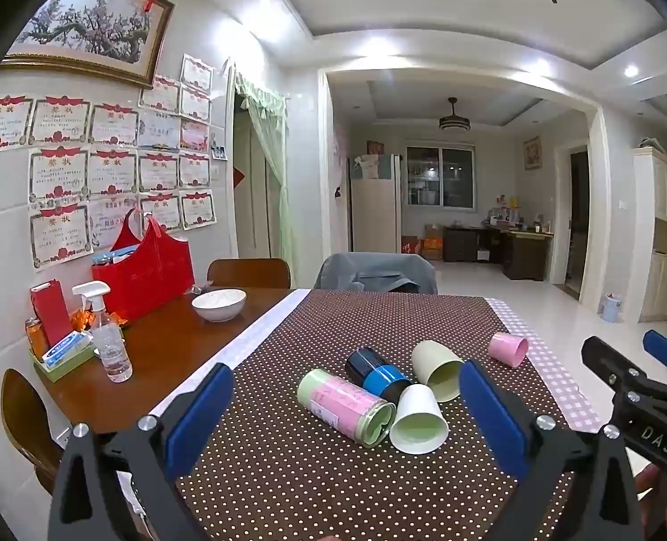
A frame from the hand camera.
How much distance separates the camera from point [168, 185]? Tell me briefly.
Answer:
The depth of point [168, 185] is 1.12 meters.
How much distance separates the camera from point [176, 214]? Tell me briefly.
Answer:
The depth of point [176, 214] is 1.20 meters.
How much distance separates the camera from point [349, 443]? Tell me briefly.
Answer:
The depth of point [349, 443] is 0.31 meters.
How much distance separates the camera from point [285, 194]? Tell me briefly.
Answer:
The depth of point [285, 194] is 2.48 meters.
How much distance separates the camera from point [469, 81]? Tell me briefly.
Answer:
The depth of point [469, 81] is 2.10 meters.
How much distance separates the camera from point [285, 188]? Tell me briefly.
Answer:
The depth of point [285, 188] is 2.47 meters.
